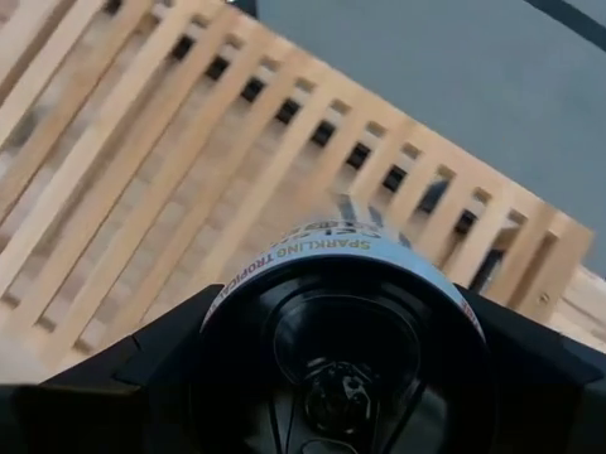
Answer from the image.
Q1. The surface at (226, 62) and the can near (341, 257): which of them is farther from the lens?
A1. The surface at (226, 62), I'd say.

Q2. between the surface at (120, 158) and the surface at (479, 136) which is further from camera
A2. Farther: the surface at (479, 136)

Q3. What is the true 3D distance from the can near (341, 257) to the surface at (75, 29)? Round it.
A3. Estimated: 28 centimeters.

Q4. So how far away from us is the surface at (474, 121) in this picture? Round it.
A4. It's roughly 138 centimeters from the lens.

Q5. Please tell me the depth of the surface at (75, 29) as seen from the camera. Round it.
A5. That's 26 centimeters.

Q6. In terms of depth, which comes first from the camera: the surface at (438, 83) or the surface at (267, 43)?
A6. The surface at (267, 43), by the look of it.

